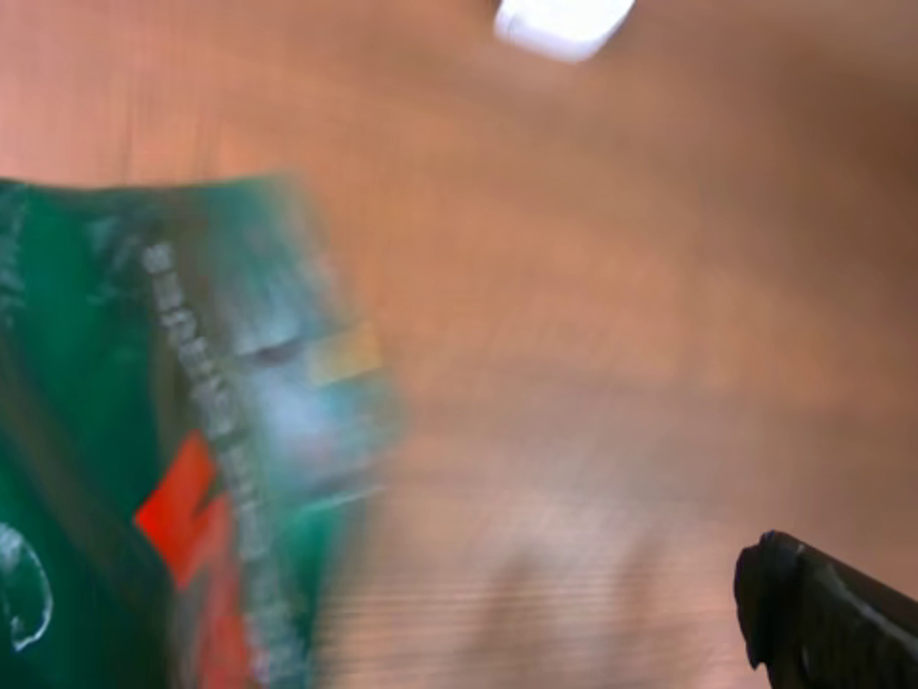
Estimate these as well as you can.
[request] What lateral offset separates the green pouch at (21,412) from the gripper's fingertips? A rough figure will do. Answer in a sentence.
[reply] Laterally, the green pouch at (21,412) lies away from the gripper tips by 17 centimeters left.
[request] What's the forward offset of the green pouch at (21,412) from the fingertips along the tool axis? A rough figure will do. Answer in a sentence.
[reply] The along-axis distance from the fingertips to the green pouch at (21,412) works out to 14 centimeters.
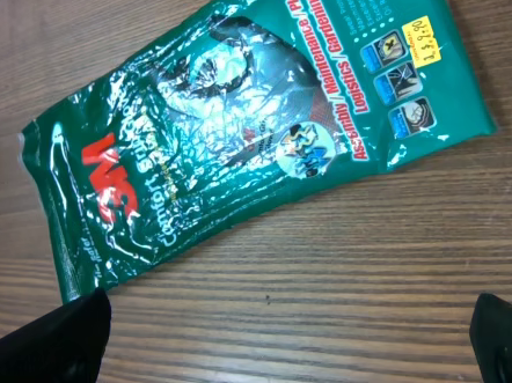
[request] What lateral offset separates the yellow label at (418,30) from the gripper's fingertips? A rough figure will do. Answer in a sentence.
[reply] Laterally, the yellow label at (418,30) lies away from the gripper tips by 6 centimeters right.
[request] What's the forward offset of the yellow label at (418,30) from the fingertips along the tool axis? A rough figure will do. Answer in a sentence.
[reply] The along-axis distance from the fingertips to the yellow label at (418,30) works out to 11 centimeters.
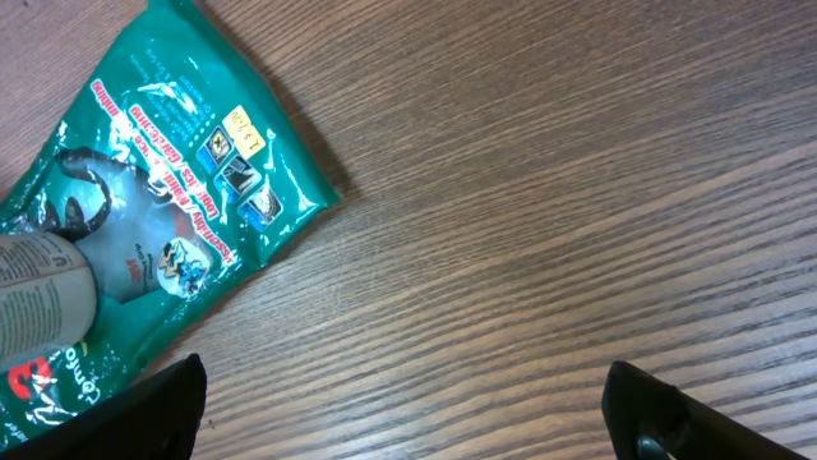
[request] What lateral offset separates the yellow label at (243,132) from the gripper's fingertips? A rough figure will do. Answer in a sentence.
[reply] Laterally, the yellow label at (243,132) lies away from the gripper tips by 7 centimeters left.
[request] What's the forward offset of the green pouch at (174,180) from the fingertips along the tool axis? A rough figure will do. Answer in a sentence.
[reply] The along-axis distance from the fingertips to the green pouch at (174,180) works out to 12 centimeters.
